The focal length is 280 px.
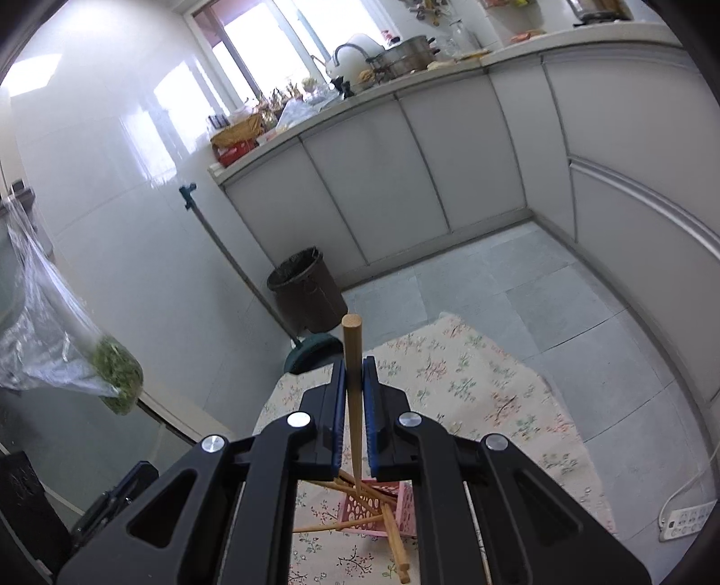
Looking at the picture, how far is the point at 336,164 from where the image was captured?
3.309 feet

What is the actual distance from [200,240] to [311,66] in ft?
4.214

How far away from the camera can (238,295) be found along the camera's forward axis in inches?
38.17

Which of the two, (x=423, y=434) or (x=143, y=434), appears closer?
(x=423, y=434)

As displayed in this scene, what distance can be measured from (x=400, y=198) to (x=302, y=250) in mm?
483

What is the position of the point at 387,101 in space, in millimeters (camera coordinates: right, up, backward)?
(120, 740, -850)

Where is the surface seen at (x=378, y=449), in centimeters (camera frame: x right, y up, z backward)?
(0.6, -4.2, -6.8)

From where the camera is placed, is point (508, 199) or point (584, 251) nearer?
point (584, 251)

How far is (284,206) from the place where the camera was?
1.113m

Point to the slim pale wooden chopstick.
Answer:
[352,396]

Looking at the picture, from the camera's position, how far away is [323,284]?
109.5 cm

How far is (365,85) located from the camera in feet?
3.457

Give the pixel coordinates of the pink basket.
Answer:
(396, 511)

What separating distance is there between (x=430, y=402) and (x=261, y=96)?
1861mm

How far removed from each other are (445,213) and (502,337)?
1.999 feet

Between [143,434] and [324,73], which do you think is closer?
[143,434]

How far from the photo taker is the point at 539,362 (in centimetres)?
63.4

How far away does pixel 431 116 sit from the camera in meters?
0.875

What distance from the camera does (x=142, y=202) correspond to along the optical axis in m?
0.620
